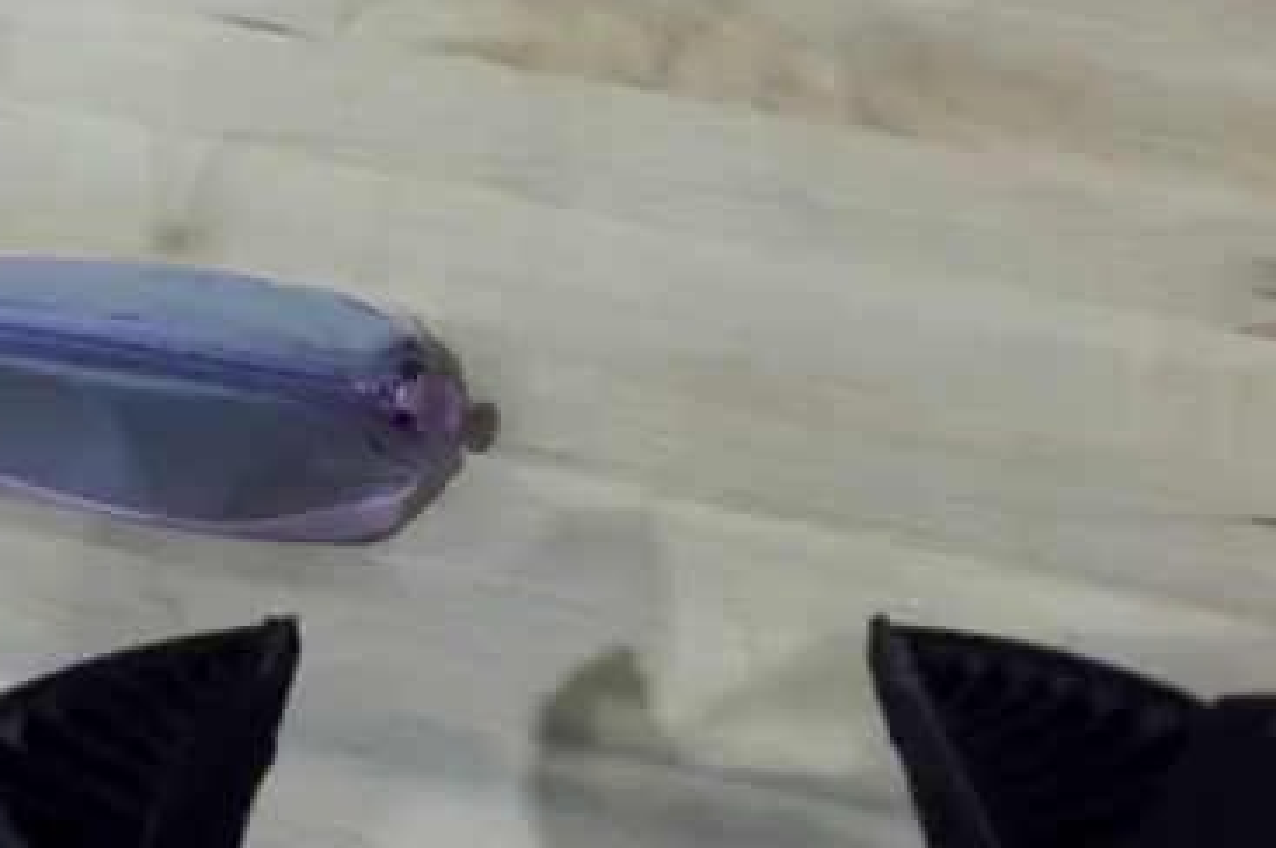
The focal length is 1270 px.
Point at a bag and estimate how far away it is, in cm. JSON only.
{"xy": [189, 397], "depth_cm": 35.9}
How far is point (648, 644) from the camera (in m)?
0.429
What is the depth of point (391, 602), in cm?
44.0
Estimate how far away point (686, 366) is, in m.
0.437
